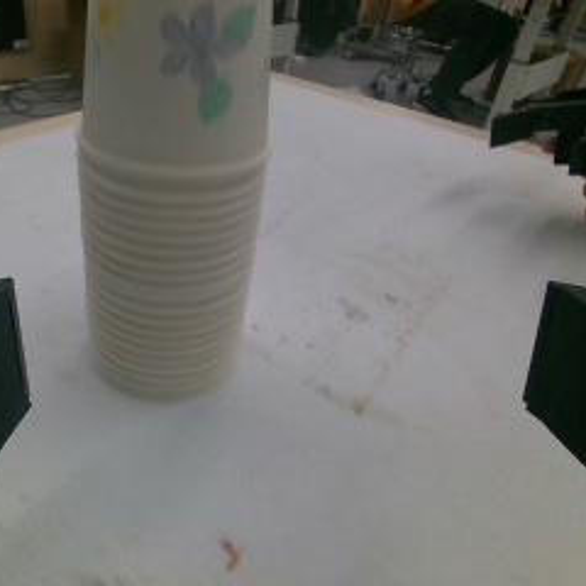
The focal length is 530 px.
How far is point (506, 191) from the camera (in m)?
0.482
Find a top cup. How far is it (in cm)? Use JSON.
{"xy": [179, 52], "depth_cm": 15.6}
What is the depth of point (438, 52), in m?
3.385
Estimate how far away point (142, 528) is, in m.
0.186
